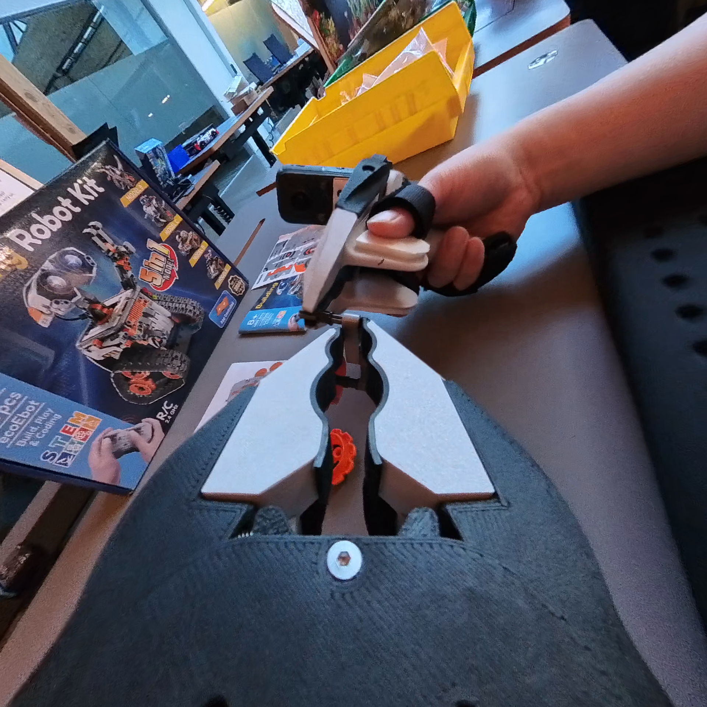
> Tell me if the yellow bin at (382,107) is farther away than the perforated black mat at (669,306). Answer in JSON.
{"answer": true}
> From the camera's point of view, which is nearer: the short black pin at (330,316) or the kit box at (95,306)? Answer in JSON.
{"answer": "short black pin"}
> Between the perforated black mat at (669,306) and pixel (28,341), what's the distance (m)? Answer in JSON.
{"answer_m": 0.460}
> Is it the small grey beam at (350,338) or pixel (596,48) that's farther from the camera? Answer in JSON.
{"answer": "pixel (596,48)"}
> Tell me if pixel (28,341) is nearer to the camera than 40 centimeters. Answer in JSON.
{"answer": true}
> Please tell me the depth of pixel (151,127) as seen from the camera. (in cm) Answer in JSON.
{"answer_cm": 414.3}
